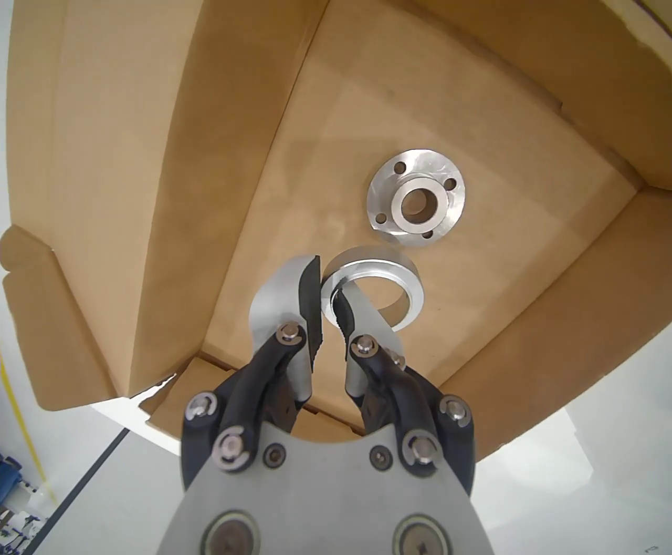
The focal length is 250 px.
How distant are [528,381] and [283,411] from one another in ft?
0.507

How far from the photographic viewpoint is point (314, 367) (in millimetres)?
224

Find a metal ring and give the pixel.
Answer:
(412, 295)

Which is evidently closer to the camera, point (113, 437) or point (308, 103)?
point (308, 103)

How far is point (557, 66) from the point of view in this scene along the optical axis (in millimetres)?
94

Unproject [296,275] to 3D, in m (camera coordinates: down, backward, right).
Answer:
(-0.002, -0.099, -0.012)

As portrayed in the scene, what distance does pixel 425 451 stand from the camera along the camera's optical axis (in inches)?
2.24

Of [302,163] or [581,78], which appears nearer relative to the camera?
[581,78]

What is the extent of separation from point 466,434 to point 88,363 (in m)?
0.274

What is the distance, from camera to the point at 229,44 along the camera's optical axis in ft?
0.310

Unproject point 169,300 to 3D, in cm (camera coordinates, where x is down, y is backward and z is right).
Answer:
(1.3, -16.2, -10.4)

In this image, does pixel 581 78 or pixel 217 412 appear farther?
pixel 581 78

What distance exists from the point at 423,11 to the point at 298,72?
0.222ft

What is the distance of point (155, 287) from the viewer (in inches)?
5.70

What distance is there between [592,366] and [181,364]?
29.1 centimetres

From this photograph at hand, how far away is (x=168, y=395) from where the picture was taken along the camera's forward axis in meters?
0.206

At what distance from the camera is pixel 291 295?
9.4 centimetres

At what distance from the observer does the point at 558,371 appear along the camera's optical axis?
135mm

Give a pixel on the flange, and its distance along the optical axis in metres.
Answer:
(378, 192), 0.147 metres
